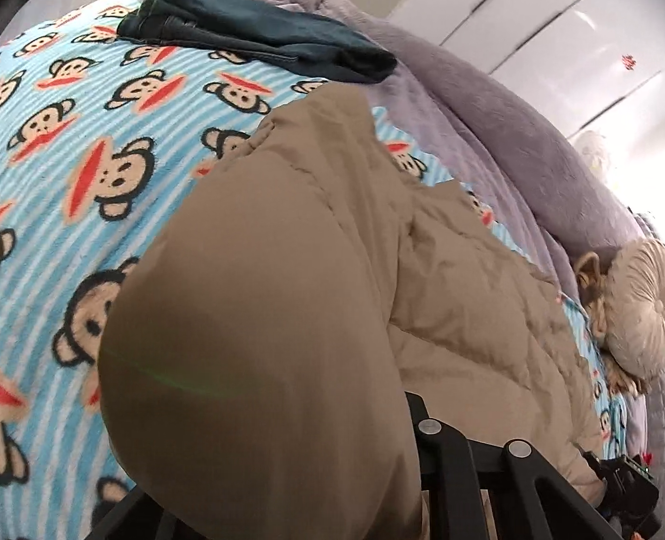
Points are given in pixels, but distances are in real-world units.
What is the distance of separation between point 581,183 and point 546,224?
15.7cm

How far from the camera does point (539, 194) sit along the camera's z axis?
0.557 meters

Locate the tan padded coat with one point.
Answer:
(266, 351)

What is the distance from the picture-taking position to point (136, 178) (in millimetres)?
171

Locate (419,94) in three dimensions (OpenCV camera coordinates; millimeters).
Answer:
(174, -377, 518)

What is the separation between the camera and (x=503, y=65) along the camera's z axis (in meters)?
1.317

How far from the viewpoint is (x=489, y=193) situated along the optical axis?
0.484 m

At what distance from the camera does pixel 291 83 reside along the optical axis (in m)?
0.323

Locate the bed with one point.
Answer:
(65, 170)

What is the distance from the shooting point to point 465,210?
0.883 feet

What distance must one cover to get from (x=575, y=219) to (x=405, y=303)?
2.251ft

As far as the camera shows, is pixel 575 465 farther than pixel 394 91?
No

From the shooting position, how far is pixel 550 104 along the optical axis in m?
1.337

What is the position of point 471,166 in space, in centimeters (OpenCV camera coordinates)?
(26.3, -20.6, 49.5)

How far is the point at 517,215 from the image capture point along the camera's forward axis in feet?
1.746

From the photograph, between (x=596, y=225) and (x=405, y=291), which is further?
(x=596, y=225)

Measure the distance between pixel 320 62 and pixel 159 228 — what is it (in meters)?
0.366

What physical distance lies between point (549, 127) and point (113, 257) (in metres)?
0.826

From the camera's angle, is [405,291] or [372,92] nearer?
[405,291]
